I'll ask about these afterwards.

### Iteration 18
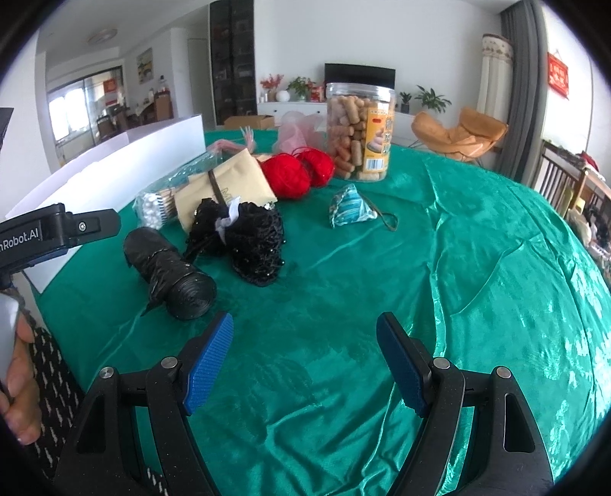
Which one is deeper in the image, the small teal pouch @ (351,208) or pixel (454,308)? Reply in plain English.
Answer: The small teal pouch @ (351,208) is deeper.
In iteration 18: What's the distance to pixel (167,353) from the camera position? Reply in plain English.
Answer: Looks like 142 mm.

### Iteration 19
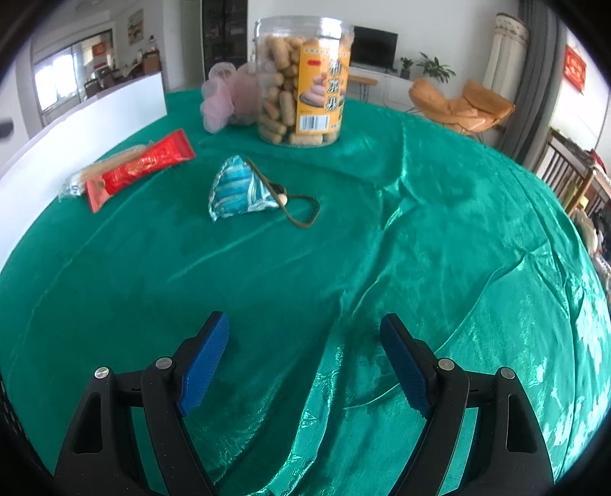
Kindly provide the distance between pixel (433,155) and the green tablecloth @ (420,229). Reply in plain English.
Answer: Best guess: 178 mm.
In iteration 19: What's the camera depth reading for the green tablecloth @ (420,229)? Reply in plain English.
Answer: That's 175 mm.
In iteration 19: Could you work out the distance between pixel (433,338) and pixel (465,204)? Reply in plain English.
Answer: Approximately 167 mm.
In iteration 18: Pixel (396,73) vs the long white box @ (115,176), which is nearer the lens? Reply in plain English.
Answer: The closer one is the long white box @ (115,176).
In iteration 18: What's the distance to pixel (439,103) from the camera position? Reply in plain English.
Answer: It's about 1970 mm away.
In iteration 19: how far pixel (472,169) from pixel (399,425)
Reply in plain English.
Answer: Best guess: 348 mm.
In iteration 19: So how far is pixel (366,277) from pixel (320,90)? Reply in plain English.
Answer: The distance is about 191 mm.
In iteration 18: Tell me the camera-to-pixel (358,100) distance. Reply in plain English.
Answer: I'd estimate 274 mm.
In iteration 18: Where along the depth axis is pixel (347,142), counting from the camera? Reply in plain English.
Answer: Its depth is about 320 mm.
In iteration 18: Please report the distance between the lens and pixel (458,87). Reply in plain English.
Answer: I'd say 1776 mm.
